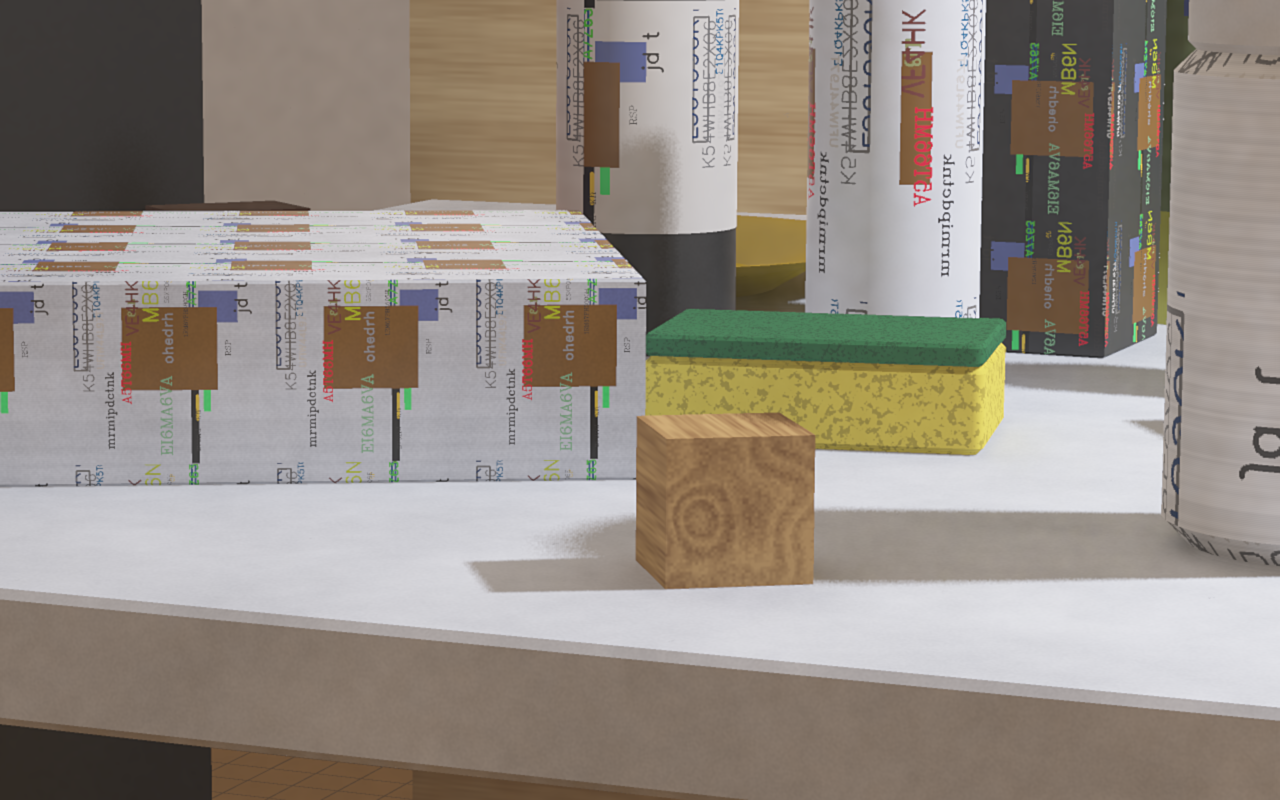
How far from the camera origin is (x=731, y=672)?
2.141 feet

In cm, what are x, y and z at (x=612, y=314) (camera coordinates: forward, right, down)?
(84.6, -0.7, -2.2)

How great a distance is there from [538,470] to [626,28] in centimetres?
26.1

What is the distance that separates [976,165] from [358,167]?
11.412 feet

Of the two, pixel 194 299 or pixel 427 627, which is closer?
pixel 427 627

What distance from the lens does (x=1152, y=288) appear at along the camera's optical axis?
1137 mm

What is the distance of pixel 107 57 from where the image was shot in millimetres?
1626

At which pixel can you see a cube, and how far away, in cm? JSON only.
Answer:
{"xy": [725, 500], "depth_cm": 71.7}

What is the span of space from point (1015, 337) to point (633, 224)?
13.2cm

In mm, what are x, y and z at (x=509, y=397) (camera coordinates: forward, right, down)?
(846, -33, -1)

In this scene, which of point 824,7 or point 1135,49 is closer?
point 824,7

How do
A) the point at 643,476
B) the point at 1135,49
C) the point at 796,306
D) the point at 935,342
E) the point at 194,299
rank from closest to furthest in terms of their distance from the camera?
1. the point at 643,476
2. the point at 194,299
3. the point at 935,342
4. the point at 1135,49
5. the point at 796,306

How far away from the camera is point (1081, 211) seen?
3.553 feet

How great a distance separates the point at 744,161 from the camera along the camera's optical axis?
1591 mm

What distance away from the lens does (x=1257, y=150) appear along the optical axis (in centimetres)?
73.1

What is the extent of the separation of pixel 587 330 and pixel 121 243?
0.506 ft

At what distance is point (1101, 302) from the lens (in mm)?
1084

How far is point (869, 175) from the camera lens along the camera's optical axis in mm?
993
